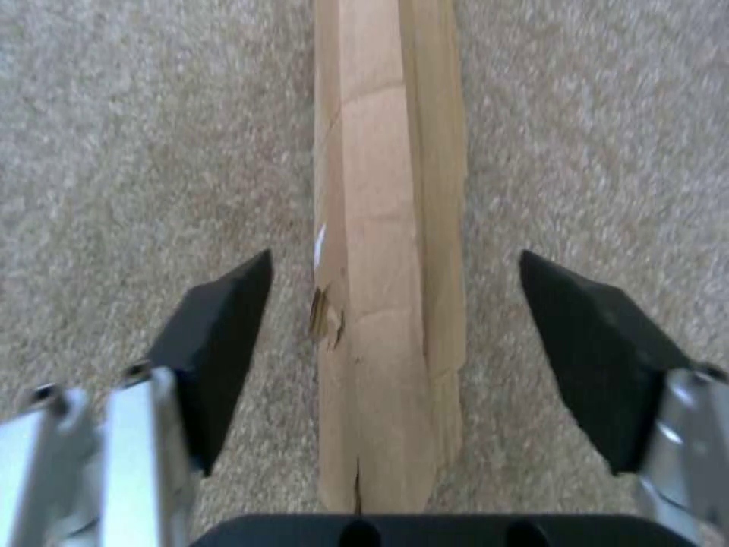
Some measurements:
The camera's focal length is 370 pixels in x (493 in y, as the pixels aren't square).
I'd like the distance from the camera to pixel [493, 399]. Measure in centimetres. Close to 16.0 centimeters.
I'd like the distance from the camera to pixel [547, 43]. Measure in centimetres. Close to 18.9 centimeters.
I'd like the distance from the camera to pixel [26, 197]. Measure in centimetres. Close to 16.1 centimeters.
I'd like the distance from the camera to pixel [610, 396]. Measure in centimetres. Close to 8.8 centimeters.
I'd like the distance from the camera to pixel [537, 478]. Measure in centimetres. Close to 15.6 centimeters.
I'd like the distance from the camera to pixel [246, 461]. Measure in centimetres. Close to 15.1 centimeters.
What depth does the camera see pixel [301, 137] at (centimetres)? About 17.3 centimeters from the camera.
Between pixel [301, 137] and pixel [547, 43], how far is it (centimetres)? It's about 13.2 centimeters.
